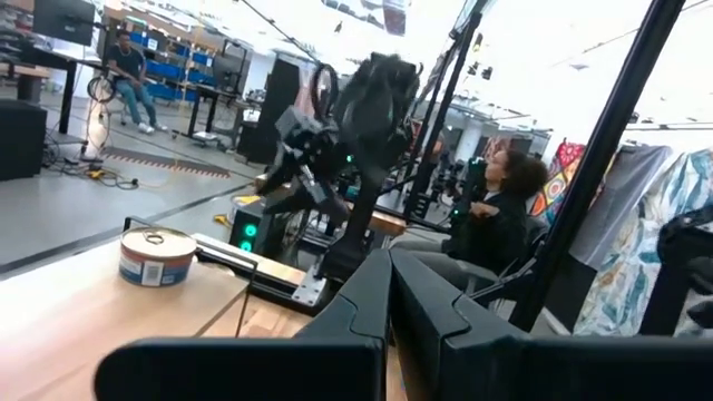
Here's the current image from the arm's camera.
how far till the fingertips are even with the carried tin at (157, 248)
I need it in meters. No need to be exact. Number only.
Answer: 0.30
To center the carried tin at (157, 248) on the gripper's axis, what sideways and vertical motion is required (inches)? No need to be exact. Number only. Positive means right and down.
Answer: -10, 6
